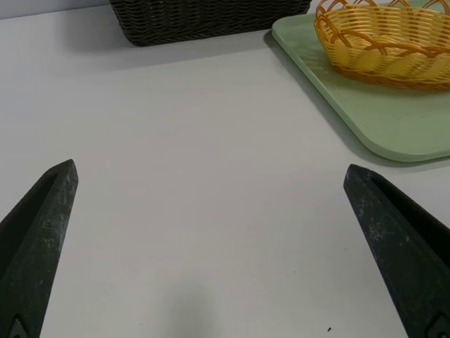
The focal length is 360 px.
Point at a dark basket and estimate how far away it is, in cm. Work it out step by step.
Location: (171, 11)
Endpoints: (115, 12), (305, 12)
Apparent span = 305 - 115 = 190 px
True span ≈ 23.6 cm
Depth = focal length * true span / apparent span = 360 * 23.6 / 190 = 44.7 cm
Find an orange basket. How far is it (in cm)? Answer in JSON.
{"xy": [399, 45], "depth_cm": 30.0}
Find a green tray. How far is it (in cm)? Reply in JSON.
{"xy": [414, 124], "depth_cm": 30.8}
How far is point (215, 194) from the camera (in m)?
0.271
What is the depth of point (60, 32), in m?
0.492
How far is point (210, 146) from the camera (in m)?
0.309
